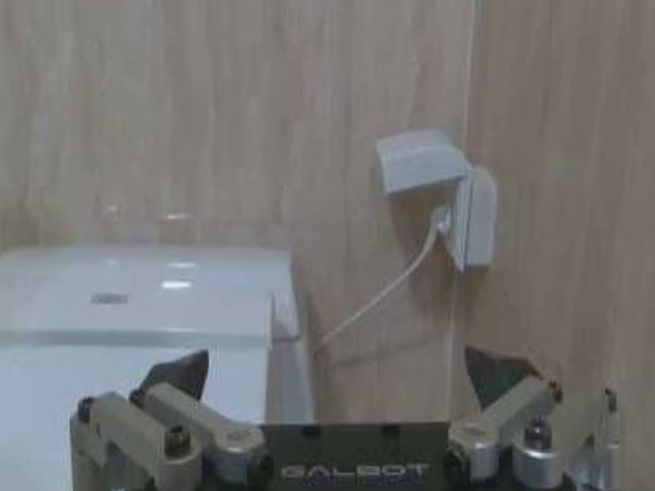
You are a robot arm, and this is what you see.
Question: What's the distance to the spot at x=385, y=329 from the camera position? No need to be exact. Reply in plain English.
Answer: Close to 918 mm.

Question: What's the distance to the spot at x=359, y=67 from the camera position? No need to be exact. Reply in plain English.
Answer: Close to 825 mm.

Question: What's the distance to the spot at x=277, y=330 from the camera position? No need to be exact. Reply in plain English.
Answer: Close to 678 mm.

